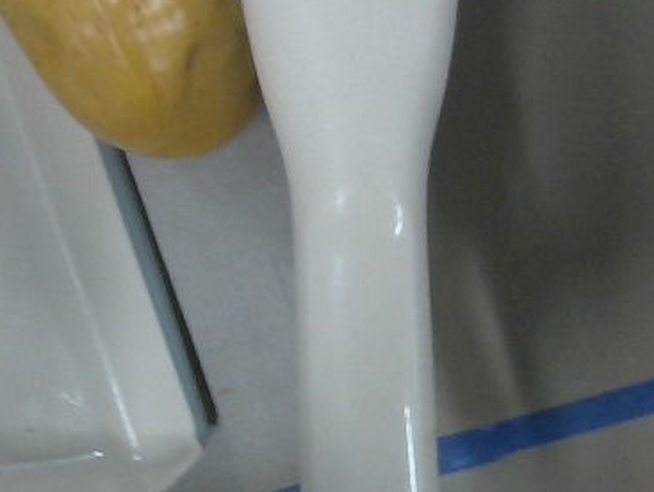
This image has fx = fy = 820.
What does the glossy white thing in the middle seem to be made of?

Smooth plastic, it seems

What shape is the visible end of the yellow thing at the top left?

Rounded

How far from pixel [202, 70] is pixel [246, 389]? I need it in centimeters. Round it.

10 centimetres

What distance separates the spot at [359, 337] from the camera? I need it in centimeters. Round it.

13 centimetres

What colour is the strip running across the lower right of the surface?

Blue

